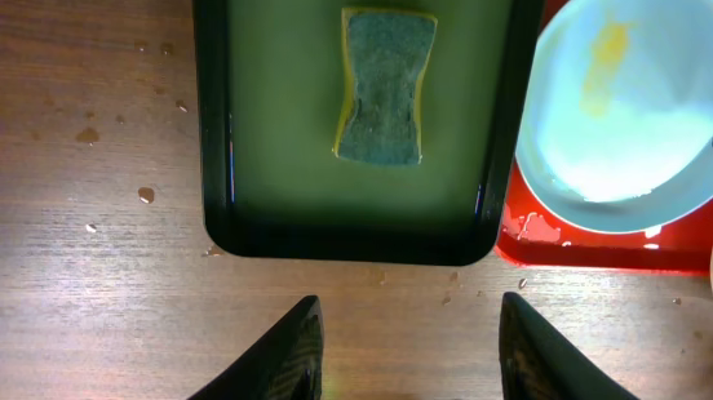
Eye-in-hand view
Along its longest axis, how long is the sponge? About 9.2 cm.
What's the actual width across the sponge? About 4.6 cm.
Quick one: depth of the sponge? About 24.1 cm.
